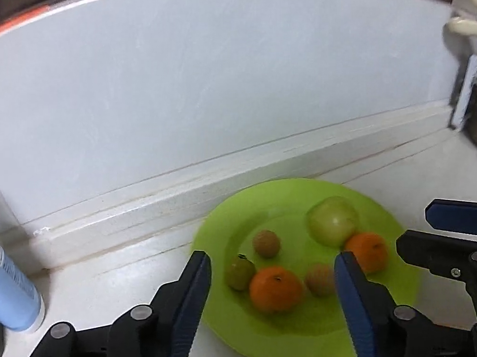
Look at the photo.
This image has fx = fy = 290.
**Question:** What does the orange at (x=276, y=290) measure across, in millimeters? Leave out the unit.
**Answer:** 43

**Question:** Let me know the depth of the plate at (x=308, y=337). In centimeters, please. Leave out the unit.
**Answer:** 20.6

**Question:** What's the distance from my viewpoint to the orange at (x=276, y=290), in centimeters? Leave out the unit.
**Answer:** 21.3

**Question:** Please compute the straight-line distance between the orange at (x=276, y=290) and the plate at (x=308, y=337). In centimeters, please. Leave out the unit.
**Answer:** 4.7

